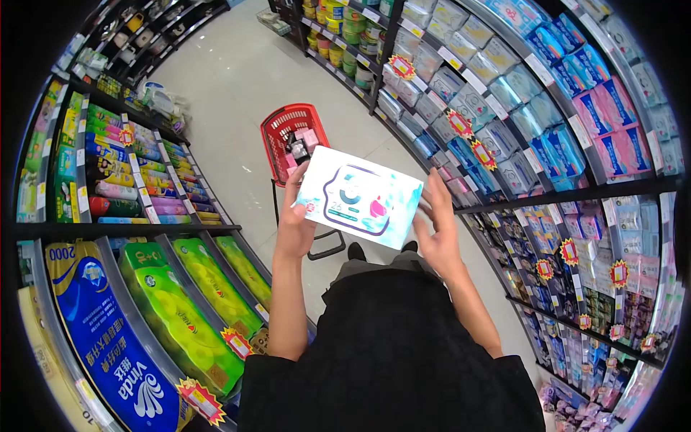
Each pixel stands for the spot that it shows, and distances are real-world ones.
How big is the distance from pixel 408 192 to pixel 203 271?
90.3 cm

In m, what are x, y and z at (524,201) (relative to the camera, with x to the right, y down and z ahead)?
(0.741, -0.125, 0.740)

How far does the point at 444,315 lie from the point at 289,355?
0.283 metres

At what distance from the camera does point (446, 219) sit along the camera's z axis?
299 millimetres

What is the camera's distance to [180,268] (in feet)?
2.078

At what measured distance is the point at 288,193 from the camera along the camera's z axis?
0.337 meters

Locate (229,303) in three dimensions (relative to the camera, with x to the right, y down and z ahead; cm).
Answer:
(-53.5, 31.7, 82.2)

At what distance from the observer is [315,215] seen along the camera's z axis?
0.292 m

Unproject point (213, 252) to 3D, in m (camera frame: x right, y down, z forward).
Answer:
(-0.718, 0.115, 0.990)

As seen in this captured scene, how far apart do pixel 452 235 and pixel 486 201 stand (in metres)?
0.931

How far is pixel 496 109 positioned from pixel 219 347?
4.050 feet

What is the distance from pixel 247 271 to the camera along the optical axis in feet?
3.771

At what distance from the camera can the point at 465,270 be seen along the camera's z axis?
1.103 feet

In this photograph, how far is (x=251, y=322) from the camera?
0.858 meters

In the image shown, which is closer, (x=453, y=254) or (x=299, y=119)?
(x=453, y=254)

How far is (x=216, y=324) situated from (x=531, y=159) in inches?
48.88

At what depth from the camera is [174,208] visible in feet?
2.768

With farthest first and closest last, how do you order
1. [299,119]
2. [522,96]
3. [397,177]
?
1. [299,119]
2. [522,96]
3. [397,177]

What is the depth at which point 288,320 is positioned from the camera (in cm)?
35.3

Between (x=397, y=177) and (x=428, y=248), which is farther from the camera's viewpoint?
(x=428, y=248)

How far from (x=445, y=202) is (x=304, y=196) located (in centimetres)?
20.0

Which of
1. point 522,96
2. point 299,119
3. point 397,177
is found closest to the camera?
point 397,177

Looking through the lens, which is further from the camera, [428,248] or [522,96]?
[522,96]
